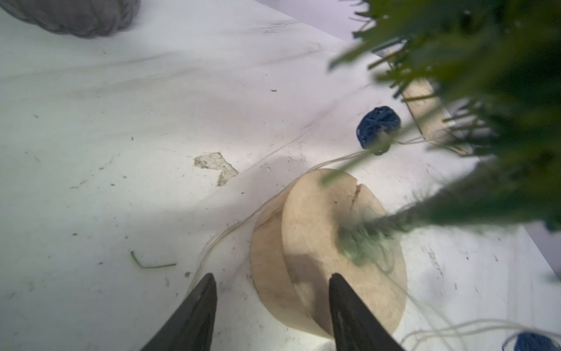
The distance between the lens and pixel <310, 108> is 24.8 cm.
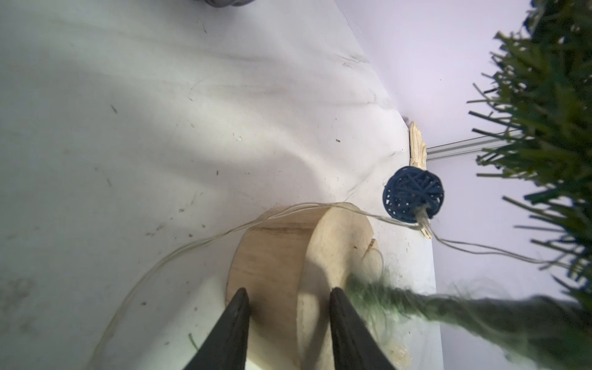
The distance between the lens and pixel <90, 284> is 7.3 cm.
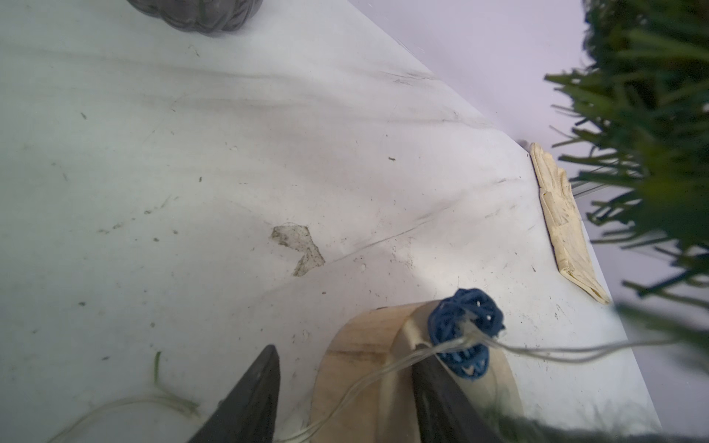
The distance between the lens and pixel <170, 26> is 14.5 cm.
